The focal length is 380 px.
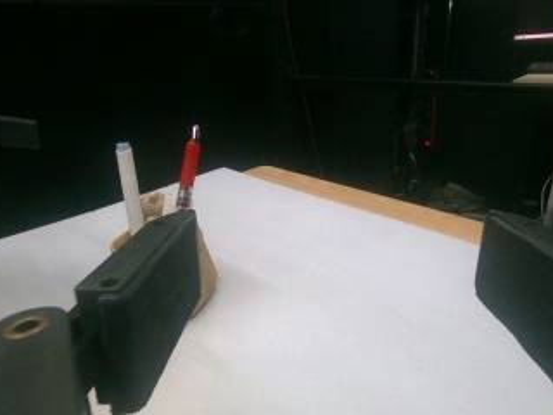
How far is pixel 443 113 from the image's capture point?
1.982m

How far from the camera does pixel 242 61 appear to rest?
1.393 m

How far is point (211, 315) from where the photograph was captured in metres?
0.346

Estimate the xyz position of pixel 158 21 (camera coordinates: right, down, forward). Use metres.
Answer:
(-0.343, -0.543, 1.113)

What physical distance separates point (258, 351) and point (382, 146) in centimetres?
146.7

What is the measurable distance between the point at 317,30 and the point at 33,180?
1.121 m

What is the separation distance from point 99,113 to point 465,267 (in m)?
0.998

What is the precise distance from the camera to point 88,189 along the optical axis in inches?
41.88

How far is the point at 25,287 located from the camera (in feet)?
1.354

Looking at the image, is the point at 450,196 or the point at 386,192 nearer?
the point at 386,192

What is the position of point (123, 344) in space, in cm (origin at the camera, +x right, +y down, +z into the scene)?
(-2.7, 2.4, 6.7)

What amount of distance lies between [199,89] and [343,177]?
2.464ft

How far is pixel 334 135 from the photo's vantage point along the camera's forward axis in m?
1.639

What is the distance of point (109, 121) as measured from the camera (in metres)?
1.068

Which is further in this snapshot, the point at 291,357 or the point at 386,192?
the point at 386,192

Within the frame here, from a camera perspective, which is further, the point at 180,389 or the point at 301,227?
the point at 301,227

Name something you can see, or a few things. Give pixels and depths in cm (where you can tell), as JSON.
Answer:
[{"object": "white marker", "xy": [128, 184]}, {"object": "red pen", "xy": [189, 175], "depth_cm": 32.7}, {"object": "holder", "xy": [204, 267]}]

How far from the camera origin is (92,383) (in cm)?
6.8
